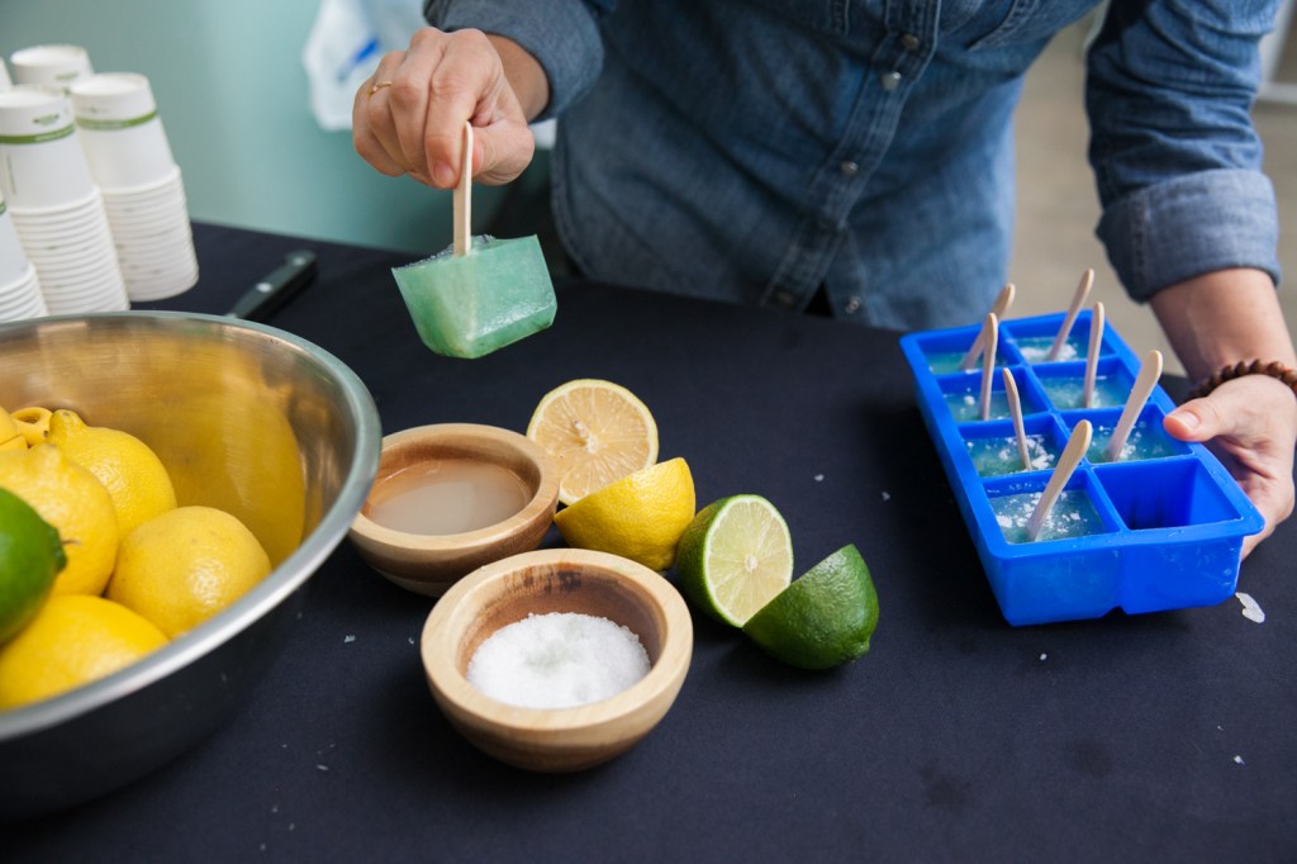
Give me the range from the camera to the small wooden bowl at pixel (557, 596). Report lengths in millimeters.
Answer:
Depth: 679 mm.
Estimate the real-world distance between the point at (1150, 20) and the blue silicone ice cube tray at pixel (1129, 495). Report lengths in millimeters.
Answer:
326 mm
From the camera's point of view, is the wooden popsicle stick at pixel (465, 196) more than 320 mm away?
Answer:
Yes.
what's the real distance the wooden popsicle stick at pixel (465, 196) to the white paper cup at pixel (122, 131)
Report lengths in millimeters.
Answer:
approx 302 mm
